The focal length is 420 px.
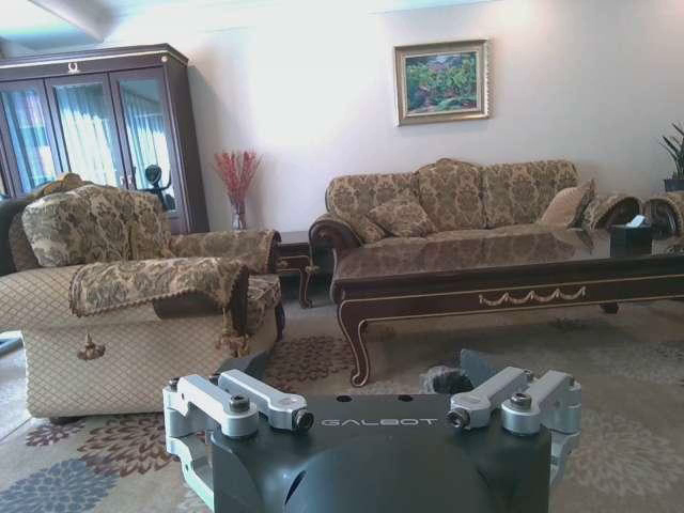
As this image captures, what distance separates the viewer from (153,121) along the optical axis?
3.368 meters

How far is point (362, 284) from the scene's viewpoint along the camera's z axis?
180.0 cm

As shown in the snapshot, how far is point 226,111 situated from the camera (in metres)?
3.696

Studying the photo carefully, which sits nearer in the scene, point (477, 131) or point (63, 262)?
point (63, 262)

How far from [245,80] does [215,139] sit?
1.873 feet

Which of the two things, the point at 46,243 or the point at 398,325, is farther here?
the point at 398,325

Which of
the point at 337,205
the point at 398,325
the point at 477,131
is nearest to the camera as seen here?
the point at 398,325

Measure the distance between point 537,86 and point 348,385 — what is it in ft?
10.268

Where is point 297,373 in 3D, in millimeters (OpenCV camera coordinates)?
(-229, 552, 2087)

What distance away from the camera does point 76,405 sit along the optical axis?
1705mm

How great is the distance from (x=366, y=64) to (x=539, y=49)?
147.0 cm

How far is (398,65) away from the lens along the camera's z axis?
3.580 meters

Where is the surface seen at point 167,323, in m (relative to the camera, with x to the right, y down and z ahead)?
(-0.684, 0.238, 1.627)

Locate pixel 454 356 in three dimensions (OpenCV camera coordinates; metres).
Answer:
(0.559, 0.477, 2.127)

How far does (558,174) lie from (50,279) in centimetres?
347.2

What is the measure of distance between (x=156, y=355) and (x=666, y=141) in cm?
409.9

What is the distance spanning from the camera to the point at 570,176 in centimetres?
340.7

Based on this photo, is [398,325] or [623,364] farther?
[398,325]

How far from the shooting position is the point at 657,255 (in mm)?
1742

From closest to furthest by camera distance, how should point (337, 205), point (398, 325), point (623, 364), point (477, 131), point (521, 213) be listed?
point (623, 364), point (398, 325), point (337, 205), point (521, 213), point (477, 131)

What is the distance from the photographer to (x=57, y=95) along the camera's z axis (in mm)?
3317

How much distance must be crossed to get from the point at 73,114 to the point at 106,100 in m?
0.322

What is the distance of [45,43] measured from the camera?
3553 mm
